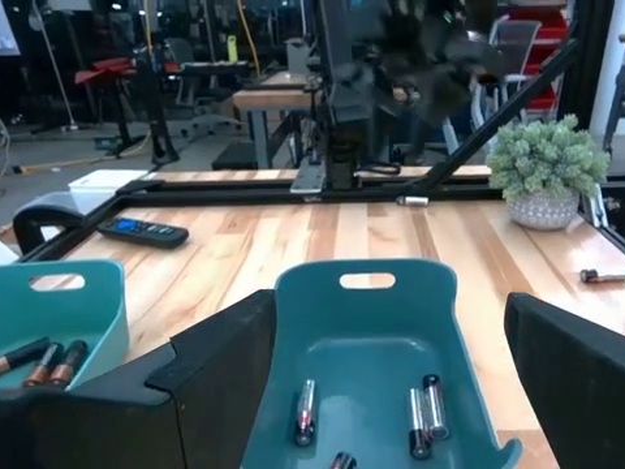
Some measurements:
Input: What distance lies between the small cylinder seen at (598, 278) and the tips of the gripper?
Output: Straight-line range from the fingertips to the small cylinder seen at (598, 278): 43.9 cm.
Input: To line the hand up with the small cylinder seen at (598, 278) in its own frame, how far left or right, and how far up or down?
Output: Aligning the claw with the small cylinder seen at (598, 278) in the tool frame takes 25.7 cm to the right and 14.4 cm down.
